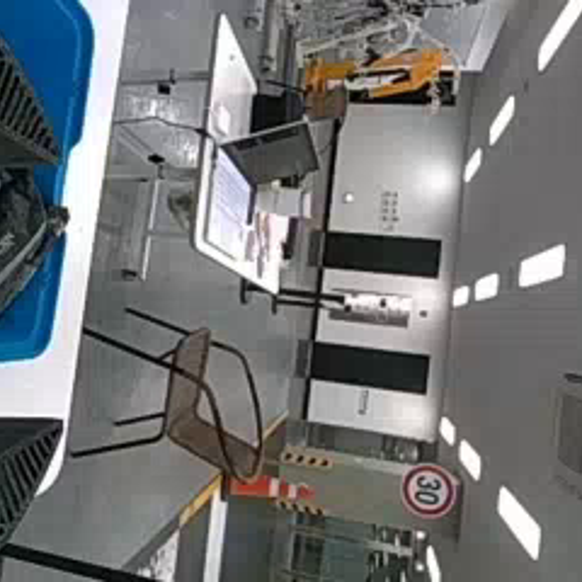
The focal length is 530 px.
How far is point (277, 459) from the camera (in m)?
7.883
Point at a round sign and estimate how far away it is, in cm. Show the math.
Pixel: (428, 488)
Opposite edges: (403, 491), (457, 491)
Apparent size = 457 − 403 = 54 px
Actual size ≈ 45.6 cm
Depth = focal length × actual size / apparent size = 530 × 45.6 / 54 = 447.6 cm
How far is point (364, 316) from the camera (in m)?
9.185
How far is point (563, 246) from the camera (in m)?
4.572
